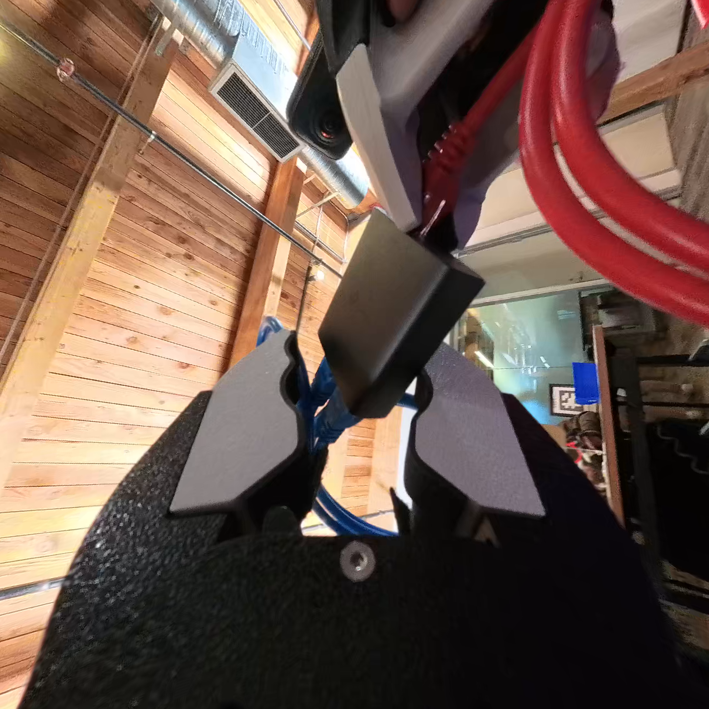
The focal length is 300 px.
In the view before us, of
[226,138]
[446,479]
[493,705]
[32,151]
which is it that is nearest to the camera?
[493,705]

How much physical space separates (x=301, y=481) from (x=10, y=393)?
7.006 feet

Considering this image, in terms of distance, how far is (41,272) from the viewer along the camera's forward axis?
178.9cm

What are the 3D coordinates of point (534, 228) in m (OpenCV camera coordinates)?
(2.389, -1.675, 3.940)

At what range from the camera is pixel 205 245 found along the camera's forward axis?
2.595 metres

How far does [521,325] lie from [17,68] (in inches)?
187.59

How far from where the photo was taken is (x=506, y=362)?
3.743 meters

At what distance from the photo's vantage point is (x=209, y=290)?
2596mm

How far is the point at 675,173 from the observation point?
10.411ft

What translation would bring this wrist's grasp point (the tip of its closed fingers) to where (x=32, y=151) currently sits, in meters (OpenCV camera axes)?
(-1.944, -1.215, 1.651)

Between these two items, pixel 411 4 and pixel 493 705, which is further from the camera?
pixel 411 4

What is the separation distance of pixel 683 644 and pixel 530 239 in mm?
4121

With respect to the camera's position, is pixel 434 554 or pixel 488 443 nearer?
pixel 434 554

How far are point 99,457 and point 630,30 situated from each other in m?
5.691

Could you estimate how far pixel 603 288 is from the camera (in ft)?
11.128

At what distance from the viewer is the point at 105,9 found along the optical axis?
2125mm

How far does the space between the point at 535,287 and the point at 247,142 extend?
371.0cm

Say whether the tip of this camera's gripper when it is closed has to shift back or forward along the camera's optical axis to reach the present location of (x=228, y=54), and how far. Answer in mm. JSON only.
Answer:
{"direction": "forward", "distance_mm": 1810}

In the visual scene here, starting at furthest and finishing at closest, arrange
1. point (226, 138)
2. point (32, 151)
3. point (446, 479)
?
point (226, 138)
point (32, 151)
point (446, 479)

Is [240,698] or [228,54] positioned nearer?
[240,698]

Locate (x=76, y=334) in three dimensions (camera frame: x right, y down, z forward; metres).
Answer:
(-1.768, -0.130, 1.893)

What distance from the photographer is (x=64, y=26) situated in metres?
1.946

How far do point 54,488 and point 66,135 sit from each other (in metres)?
2.216

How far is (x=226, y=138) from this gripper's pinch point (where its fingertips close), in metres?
3.581

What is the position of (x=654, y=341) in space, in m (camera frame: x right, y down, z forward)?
(3.570, -0.151, 3.535)

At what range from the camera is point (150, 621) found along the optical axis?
4.3 centimetres

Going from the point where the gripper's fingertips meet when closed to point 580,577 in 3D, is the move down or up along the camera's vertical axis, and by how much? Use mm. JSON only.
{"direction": "down", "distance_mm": 48}
